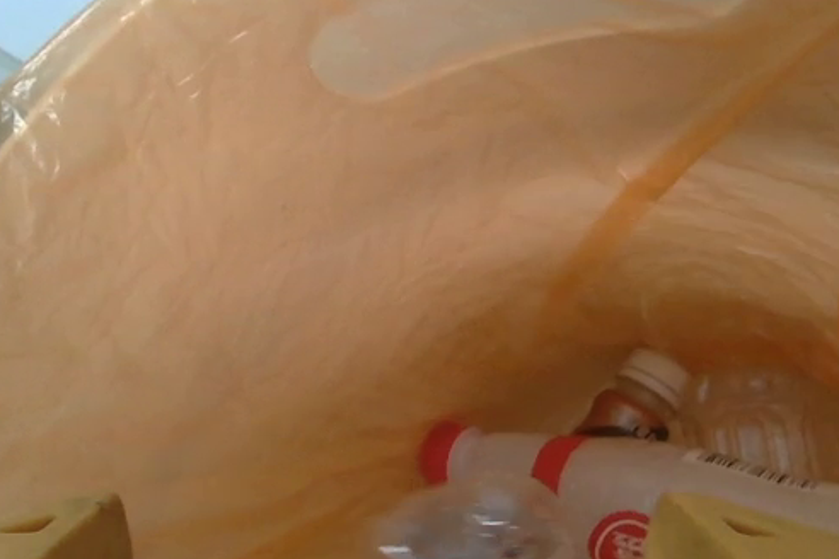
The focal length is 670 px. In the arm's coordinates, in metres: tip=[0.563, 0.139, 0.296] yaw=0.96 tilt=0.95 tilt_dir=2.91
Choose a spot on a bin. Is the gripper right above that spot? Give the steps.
Bin: pixel (396, 150)
Where the gripper would land: (612, 546)
Error right in the image ≈ -0.022 m
Error up in the image ≈ 0.096 m
Image right, in the arm's axes = (cos(yaw), sin(yaw)) = (cos(0.96), sin(0.96)) = (0.574, 0.819)
Image up, in the arm's axes = (-sin(yaw), cos(yaw)) = (-0.819, 0.574)
Move = error right × image right + error up × image up = -0.022 × (0.574, 0.819) + 0.096 × (-0.819, 0.574) = (-0.091, 0.037) m
Goal = tip + move = (0.563, 0.139) + (-0.091, 0.037) = (0.472, 0.176) m
Length of the move = √((-0.091)² + 0.037²) = 0.098 m
Lined up (within 0.02 m)? 0.098 ≥ 0.02, so no
